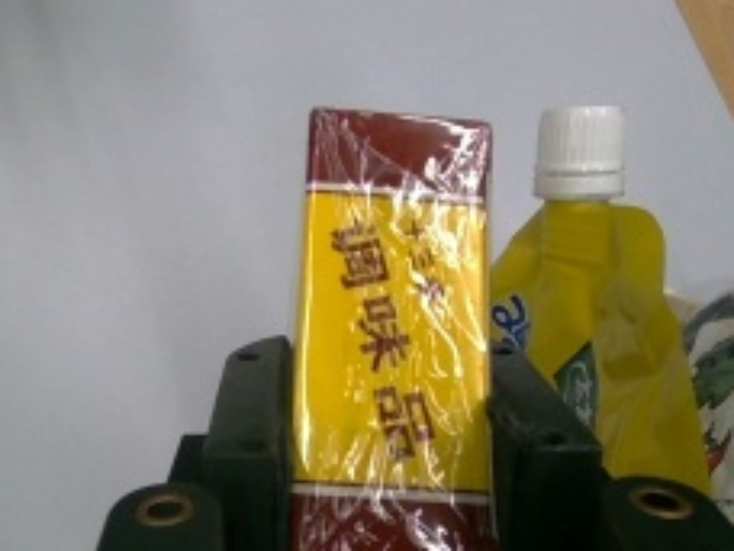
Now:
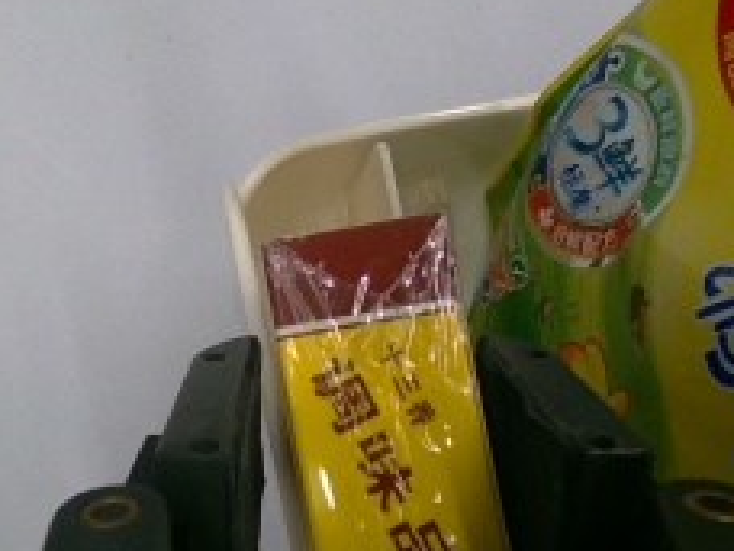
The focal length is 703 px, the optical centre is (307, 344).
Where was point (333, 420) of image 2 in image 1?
moved
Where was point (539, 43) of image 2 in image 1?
hidden
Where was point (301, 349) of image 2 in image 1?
moved
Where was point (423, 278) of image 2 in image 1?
moved
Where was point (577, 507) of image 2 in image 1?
on the gripper
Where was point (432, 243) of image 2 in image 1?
moved
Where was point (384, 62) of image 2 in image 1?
hidden
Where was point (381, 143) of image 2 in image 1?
hidden
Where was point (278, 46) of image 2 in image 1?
[252, 299]
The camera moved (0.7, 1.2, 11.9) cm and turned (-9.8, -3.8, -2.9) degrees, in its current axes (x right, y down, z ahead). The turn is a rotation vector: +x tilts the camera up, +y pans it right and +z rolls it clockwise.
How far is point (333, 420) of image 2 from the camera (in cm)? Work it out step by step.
In image 1: it moved, so can't triangulate
Depth ≈ 8.8 cm
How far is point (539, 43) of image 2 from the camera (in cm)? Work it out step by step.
In image 1: hidden, so can't triangulate
Depth ≈ 22.8 cm
